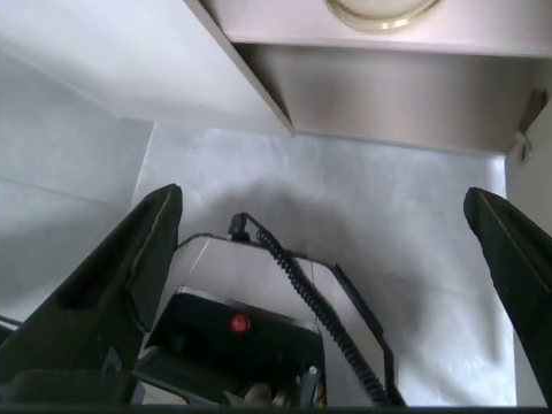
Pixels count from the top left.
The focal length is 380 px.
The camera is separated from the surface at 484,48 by 37 cm.
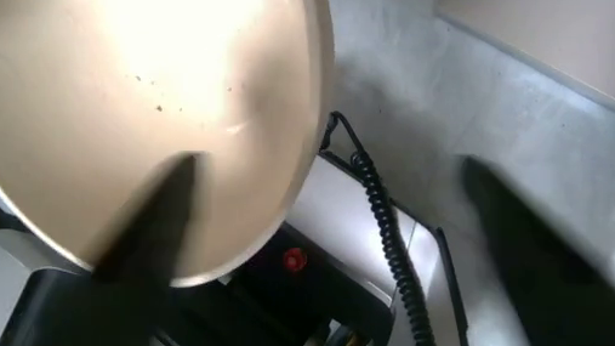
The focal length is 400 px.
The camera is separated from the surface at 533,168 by 62 cm.
